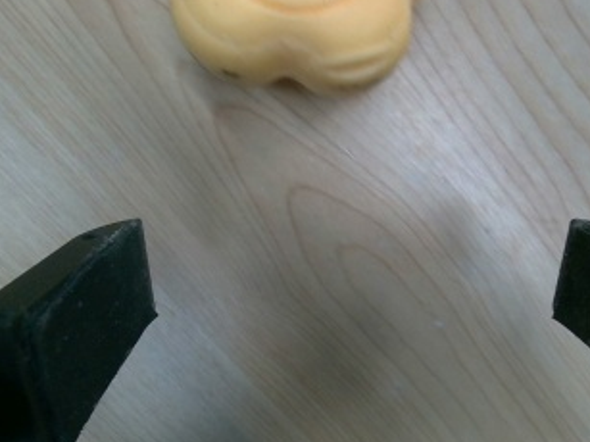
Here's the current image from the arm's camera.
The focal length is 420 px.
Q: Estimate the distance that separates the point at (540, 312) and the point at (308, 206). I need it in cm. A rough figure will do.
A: 8 cm
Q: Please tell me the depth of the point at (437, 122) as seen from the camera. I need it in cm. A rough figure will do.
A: 11 cm
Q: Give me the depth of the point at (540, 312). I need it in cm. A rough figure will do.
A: 12 cm
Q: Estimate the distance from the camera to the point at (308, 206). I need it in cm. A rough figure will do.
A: 12 cm
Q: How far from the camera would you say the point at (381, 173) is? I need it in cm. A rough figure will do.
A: 12 cm
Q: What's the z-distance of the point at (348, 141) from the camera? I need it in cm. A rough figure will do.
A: 12 cm
